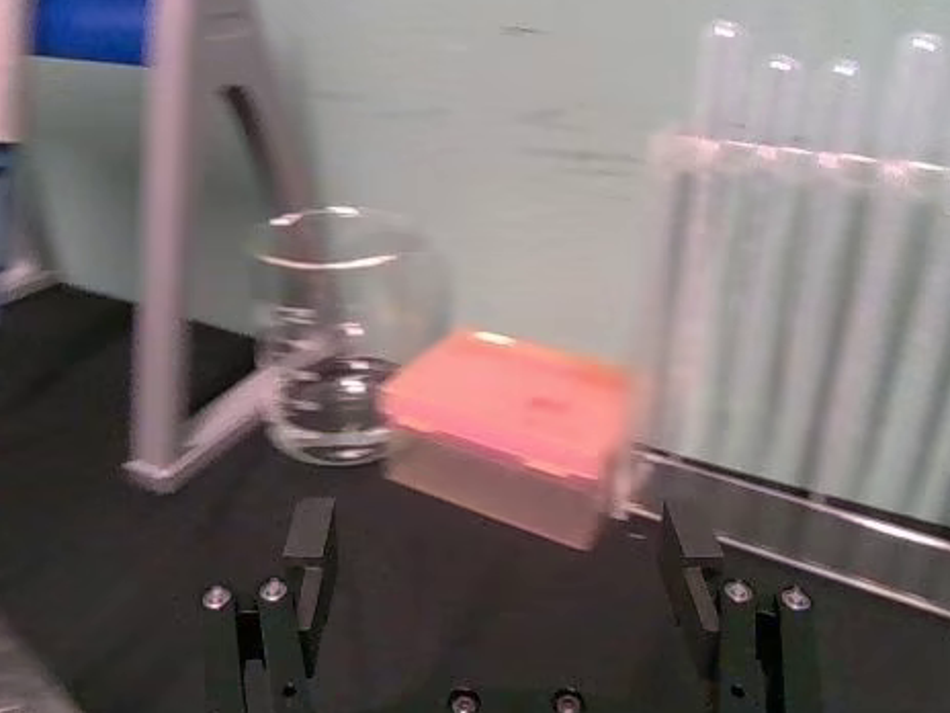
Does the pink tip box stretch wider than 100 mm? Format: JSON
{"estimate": true}
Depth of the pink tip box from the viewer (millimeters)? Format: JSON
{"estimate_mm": 373}
